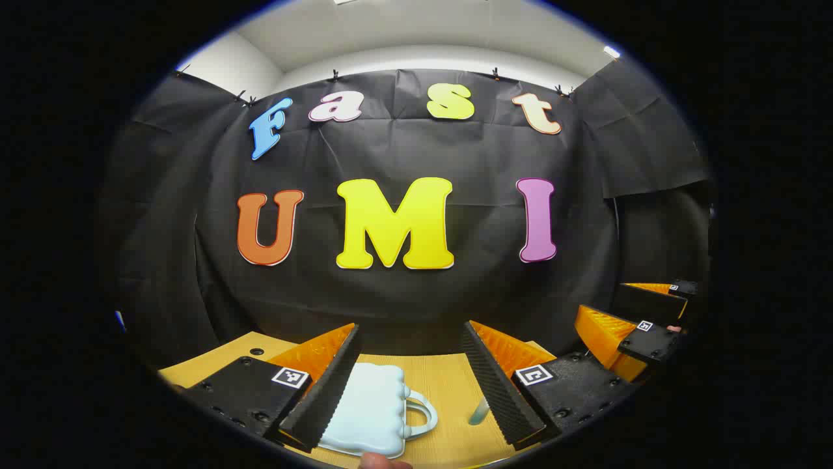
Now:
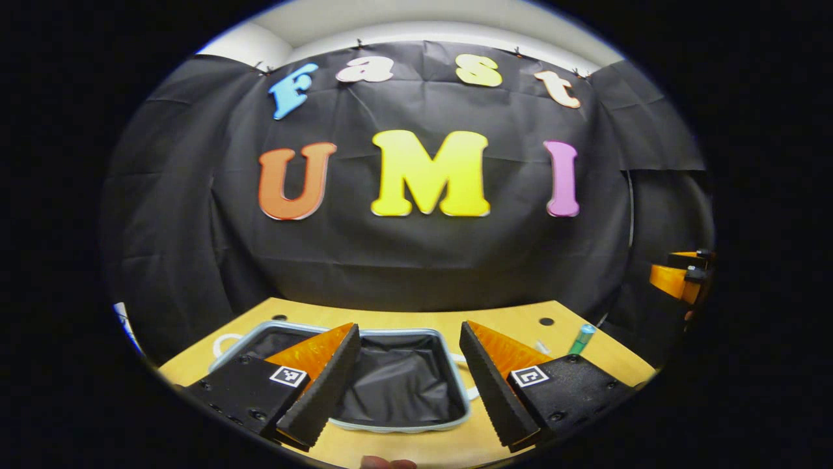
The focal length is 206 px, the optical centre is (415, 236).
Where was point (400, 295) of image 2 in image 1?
[369, 341]
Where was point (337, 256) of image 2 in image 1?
[307, 303]
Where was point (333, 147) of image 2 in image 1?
[301, 195]
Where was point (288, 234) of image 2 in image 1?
[263, 278]
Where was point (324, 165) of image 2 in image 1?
[293, 214]
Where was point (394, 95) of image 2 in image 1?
[361, 137]
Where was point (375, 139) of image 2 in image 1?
[339, 190]
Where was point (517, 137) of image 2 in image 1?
[487, 177]
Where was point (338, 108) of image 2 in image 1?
[307, 151]
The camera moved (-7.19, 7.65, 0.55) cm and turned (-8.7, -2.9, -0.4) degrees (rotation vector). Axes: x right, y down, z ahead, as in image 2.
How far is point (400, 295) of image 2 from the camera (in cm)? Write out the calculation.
Match in image 1: (369, 341)
Lens distortion: too large to triangulate
Estimated depth ≈ 60.8 cm
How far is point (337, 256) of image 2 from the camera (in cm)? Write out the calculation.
Match in image 1: (307, 303)
Lens distortion: too large to triangulate
Estimated depth ≈ 58.8 cm
